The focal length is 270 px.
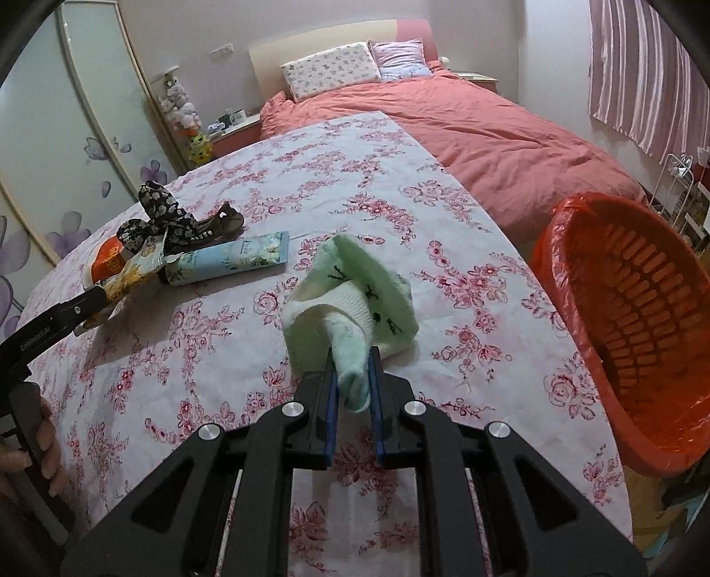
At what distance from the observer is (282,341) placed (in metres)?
0.15

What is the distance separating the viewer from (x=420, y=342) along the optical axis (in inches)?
5.26

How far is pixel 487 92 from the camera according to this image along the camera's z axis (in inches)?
47.66

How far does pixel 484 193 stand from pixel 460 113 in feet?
2.39

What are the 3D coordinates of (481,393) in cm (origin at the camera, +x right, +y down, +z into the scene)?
(5.9, 4.8, 11.1)

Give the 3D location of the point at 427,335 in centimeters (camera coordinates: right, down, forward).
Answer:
(3.7, 2.4, 13.5)

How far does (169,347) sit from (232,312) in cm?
5.9

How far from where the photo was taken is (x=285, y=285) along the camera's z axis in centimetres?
17.4

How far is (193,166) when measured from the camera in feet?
5.99

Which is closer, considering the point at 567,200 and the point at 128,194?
the point at 567,200

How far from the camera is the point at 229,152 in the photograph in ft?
5.54

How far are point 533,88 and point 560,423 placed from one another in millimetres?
3177

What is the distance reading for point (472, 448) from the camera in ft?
0.20

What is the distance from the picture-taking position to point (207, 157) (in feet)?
5.77

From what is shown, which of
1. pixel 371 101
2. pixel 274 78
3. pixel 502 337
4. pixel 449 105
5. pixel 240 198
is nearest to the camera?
pixel 502 337

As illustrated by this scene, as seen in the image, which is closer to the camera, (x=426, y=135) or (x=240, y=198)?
(x=240, y=198)

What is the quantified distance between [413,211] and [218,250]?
150mm

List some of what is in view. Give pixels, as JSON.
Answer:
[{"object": "orange slatted plastic bin", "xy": [630, 329]}]
